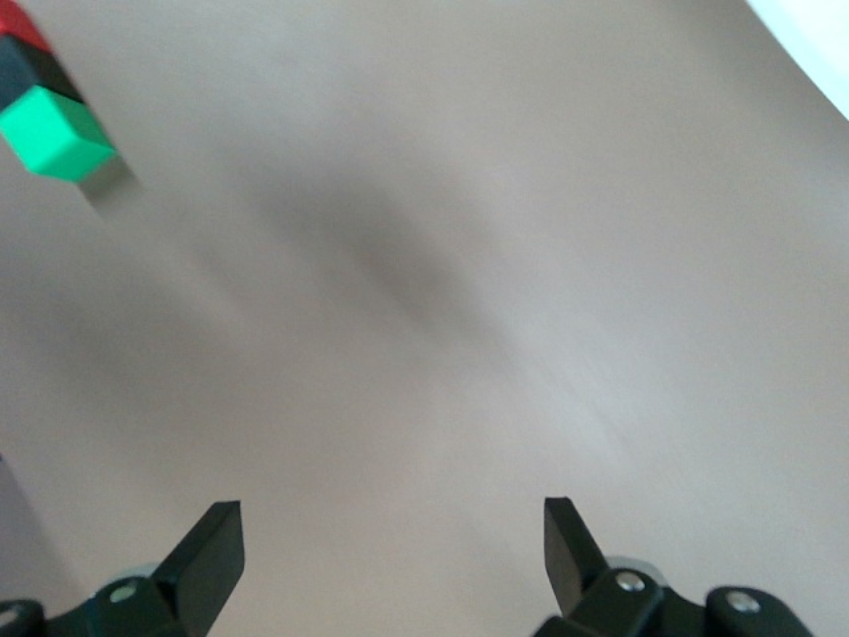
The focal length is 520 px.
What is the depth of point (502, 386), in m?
0.32
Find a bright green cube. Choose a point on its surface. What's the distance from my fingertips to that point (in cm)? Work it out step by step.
Where the fingertips would meet: at (394, 507), depth ≈ 16.4 cm
Bright green cube: at (55, 133), depth ≈ 28.9 cm
Forward = object depth - fingertip depth = 28.9 - 16.4 = 12.5 cm
Right of the fingertips ≈ -20.1 cm
Down from the fingertips ≈ -16.6 cm
Straight-line distance = sqrt(forward^2 + right^2 + down^2) = sqrt(12.5^2 + (-20.1)^2 + (-16.6)^2) = 28.9 cm
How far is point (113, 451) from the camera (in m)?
0.35
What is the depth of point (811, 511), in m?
0.31
